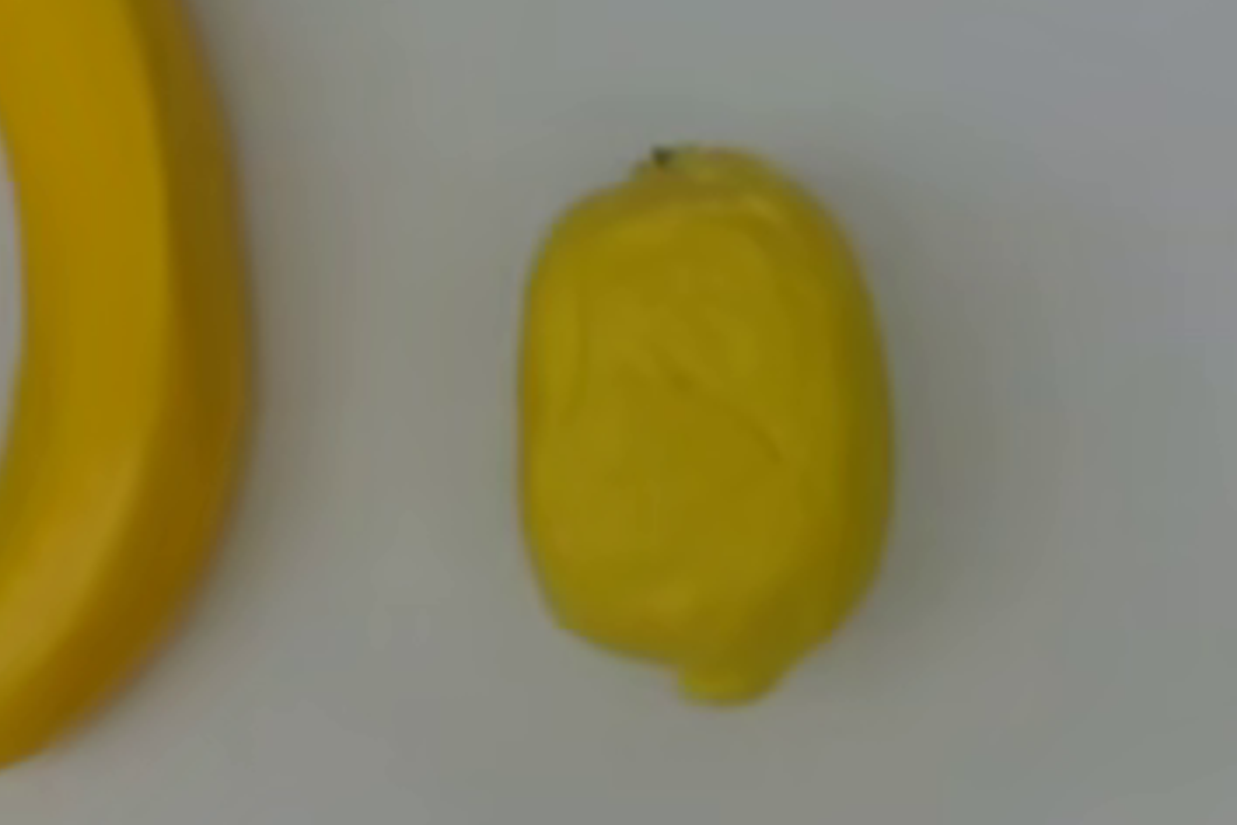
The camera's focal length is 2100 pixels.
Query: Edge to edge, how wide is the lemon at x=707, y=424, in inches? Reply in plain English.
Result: The lemon at x=707, y=424 measures 2.2in across.
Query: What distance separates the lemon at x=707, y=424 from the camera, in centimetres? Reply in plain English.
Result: Relative to the camera, the lemon at x=707, y=424 sits at a depth of 30.7cm.
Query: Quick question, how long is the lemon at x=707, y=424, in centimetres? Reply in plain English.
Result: At its longest, the lemon at x=707, y=424 measures roughly 8.7cm.
